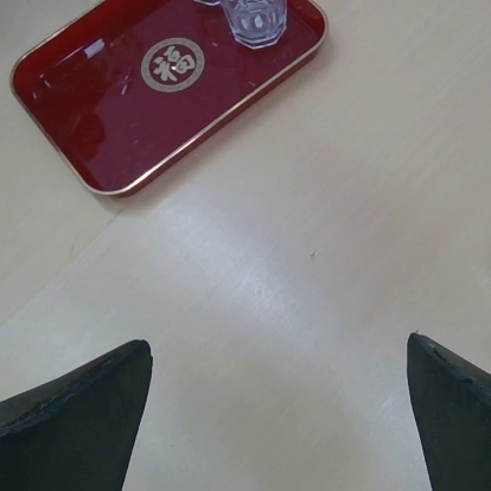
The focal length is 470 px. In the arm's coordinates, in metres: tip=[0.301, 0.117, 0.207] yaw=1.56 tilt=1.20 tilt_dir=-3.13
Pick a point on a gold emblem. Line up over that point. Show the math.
Gold emblem: pixel (174, 62)
Where the gripper would land: (305, 400)
Error right in the picture ~ -0.104 m
Error up in the picture ~ 0.282 m
Picture right, in the arm's axes = (cos(yaw), sin(yaw)) = (cos(1.56), sin(1.56)) = (0.011, 1.000)
Picture up, in the arm's axes = (-sin(yaw), cos(yaw)) = (-1.000, 0.011)
Move = error right * picture right + error up * picture up = -0.104 * (0.011, 1.000) + 0.282 * (-1.000, 0.011) = (-0.283, -0.101) m
New position = tip + move = (0.301, 0.117) + (-0.283, -0.101) = (0.018, 0.016) m
Distance to move = sqrt((-0.283)**2 + (-0.101)**2) = 0.300 m
Already lined up (within 0.02 m)? 0.300 >= 0.02, so no
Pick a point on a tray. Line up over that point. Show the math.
Tray: pixel (121, 113)
Where the gripper would land: (305, 400)
Error right in the picture ~ -0.148 m
Error up in the picture ~ 0.235 m
Picture right, in the arm's axes = (cos(yaw), sin(yaw)) = (cos(1.56), sin(1.56)) = (0.011, 1.000)
Picture up, in the arm's axes = (-sin(yaw), cos(yaw)) = (-1.000, 0.011)
Move = error right * picture right + error up * picture up = -0.148 * (0.011, 1.000) + 0.235 * (-1.000, 0.011) = (-0.237, -0.145) m
New position = tip + move = (0.301, 0.117) + (-0.237, -0.145) = (0.064, -0.028) m
Distance to move = sqrt((-0.237)**2 + (-0.145)**2) = 0.278 m
Already lined up (within 0.02 m)? 0.278 >= 0.02, so no
